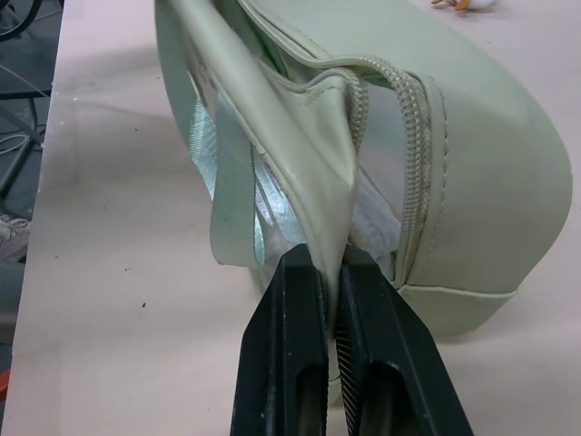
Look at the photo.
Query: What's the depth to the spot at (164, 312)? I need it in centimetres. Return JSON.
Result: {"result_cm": 20.5}
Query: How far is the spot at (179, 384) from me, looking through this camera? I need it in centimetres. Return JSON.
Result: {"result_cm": 18.2}
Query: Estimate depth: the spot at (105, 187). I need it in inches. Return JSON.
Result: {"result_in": 10.5}
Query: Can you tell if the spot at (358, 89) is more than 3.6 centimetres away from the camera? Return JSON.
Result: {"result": true}
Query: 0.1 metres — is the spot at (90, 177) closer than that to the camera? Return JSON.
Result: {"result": false}
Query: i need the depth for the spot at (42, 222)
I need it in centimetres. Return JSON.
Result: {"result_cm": 24.4}
